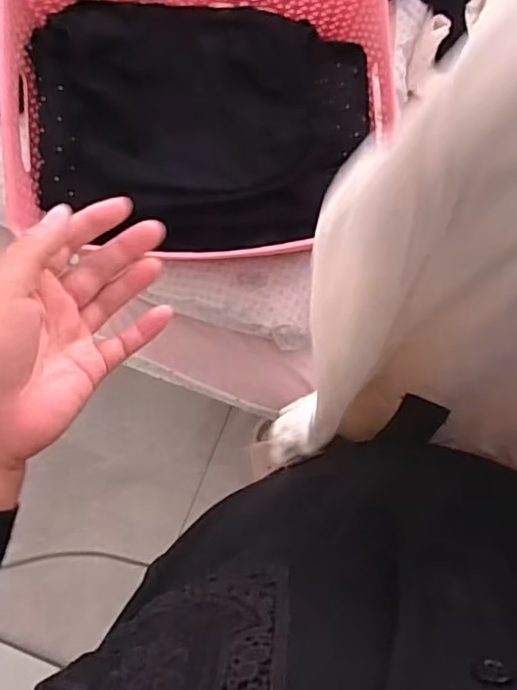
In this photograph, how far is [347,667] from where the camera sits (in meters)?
0.19

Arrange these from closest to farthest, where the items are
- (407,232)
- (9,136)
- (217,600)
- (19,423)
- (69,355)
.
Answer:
(217,600), (407,232), (19,423), (69,355), (9,136)

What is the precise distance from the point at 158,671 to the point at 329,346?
6.69 inches

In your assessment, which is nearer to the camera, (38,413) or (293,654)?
(293,654)

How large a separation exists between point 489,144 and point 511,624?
0.17 meters

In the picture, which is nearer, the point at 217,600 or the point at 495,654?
the point at 495,654

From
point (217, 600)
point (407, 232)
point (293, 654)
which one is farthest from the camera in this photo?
point (407, 232)

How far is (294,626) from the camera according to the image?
206mm

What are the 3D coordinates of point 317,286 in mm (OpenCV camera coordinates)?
(29, -29, 297)

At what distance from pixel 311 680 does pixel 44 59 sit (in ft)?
2.17

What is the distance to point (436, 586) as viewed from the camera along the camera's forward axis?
9.14 inches

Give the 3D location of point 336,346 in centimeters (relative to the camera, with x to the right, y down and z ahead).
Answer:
(4.1, 0.0, 31.4)

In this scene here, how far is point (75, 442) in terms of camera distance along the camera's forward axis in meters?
1.41

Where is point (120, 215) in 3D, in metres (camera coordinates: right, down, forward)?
(-0.085, -0.080, 0.369)

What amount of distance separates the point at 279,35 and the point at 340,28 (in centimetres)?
11.0

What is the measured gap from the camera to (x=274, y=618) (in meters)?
0.21

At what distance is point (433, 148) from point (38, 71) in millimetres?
570

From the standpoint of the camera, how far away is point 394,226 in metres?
0.26

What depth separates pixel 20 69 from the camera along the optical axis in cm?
63.5

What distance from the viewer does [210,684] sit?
19.0 centimetres

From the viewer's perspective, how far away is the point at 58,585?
1284mm

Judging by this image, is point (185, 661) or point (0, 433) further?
point (0, 433)

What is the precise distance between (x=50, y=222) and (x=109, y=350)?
0.08 m
